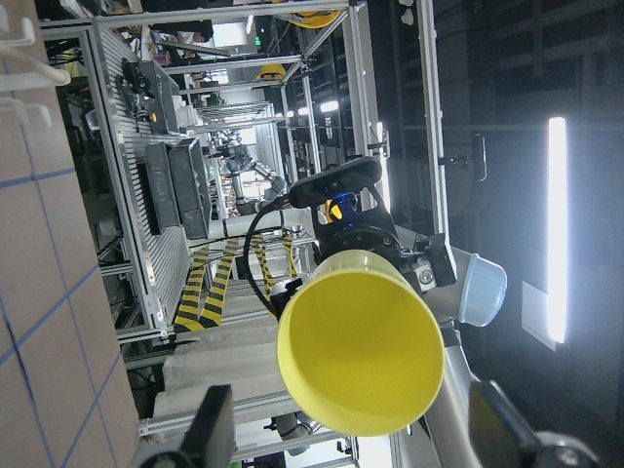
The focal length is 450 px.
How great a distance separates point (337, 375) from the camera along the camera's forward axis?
0.262 m

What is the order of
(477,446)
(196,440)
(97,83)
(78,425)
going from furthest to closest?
(97,83), (78,425), (477,446), (196,440)

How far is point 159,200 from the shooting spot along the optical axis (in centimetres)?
186.7

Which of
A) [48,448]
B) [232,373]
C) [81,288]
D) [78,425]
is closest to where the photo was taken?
[48,448]

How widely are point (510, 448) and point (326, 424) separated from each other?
0.434ft

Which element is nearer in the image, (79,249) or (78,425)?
(78,425)

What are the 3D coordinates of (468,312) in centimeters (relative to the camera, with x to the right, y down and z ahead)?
(16.7, 8.3, 49.1)

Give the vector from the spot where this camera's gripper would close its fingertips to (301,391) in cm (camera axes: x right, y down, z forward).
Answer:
(-1.9, 2.6, 8.3)

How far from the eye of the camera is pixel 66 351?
2.868 ft

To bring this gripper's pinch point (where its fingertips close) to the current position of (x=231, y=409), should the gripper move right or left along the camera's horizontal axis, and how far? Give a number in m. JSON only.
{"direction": "left", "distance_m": 0.039}

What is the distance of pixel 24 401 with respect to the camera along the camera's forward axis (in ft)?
2.274

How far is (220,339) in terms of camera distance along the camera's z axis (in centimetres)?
294.7

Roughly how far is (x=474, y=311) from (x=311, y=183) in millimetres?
238

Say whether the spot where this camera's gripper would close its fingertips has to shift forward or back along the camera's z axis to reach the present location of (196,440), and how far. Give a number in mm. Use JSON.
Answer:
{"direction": "back", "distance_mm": 45}

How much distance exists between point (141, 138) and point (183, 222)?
15.44 inches

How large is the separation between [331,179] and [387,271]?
6.67 inches

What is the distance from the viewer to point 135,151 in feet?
5.874

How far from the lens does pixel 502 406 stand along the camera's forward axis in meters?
0.130

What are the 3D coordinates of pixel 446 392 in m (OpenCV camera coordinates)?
(0.171, 0.204, 0.588)

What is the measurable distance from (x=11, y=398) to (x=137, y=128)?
141.1 cm

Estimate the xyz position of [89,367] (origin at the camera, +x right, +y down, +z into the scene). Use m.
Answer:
(-0.487, 0.284, 0.975)

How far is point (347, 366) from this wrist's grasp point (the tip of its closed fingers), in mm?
107

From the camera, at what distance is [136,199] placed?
172.5cm

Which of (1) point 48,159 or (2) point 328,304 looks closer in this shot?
(2) point 328,304

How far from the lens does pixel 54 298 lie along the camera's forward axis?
2.813ft

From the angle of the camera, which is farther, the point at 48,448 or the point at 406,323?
the point at 48,448

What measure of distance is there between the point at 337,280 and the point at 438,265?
0.246 ft
